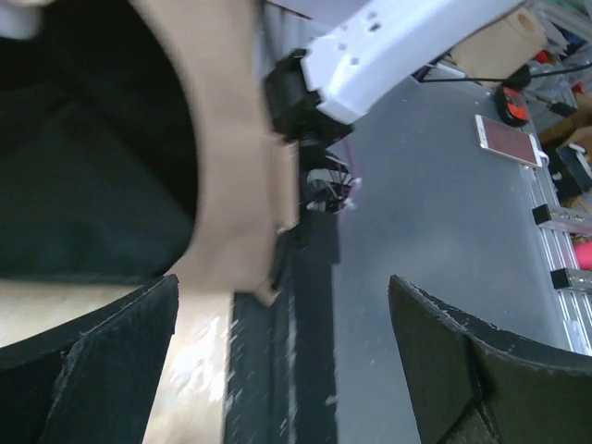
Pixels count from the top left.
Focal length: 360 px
Question: Depth-wise, how much farther is the spot at 474,310 than the spot at 294,68 in millimeters?
Answer: 164 mm

Question: Looking at this photo, what's the depth of the spot at 347,93 in millimeters?
Answer: 293 mm

Question: Check whether the distance from the camera to the spot at 578,47 exceeds 2000 mm. (yes/no)
Answer: No

Question: What's the distance to the spot at 225,313 from the camera position in millimeters?
Answer: 358 mm

Question: is the spot at 26,249 behind the spot at 48,105 depth-wise
(yes/no)
Answer: No

Question: Estimate the real-world distance between the spot at 294,68 and the spot at 26,249. Measure in millimeters.
Answer: 279 mm

Question: What's the distance between the spot at 474,310 and the spot at 48,105 in millimeters?
Answer: 553 mm

